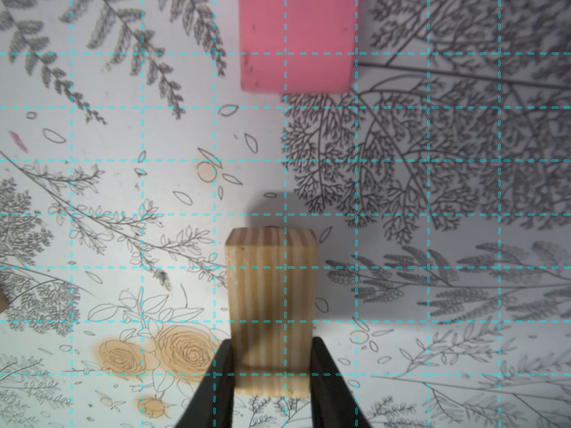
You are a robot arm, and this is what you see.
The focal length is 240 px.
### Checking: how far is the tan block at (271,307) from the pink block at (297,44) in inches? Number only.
2.9

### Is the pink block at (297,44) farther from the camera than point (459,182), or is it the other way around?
point (459,182)

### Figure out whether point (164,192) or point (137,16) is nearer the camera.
point (137,16)

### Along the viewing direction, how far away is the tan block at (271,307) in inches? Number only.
3.2

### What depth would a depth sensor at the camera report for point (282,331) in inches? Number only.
3.3

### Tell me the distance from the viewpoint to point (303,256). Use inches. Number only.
3.0

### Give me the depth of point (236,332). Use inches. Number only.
3.3

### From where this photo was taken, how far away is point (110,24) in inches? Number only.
2.8

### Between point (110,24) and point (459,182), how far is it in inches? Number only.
4.9

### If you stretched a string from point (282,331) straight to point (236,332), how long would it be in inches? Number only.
0.6

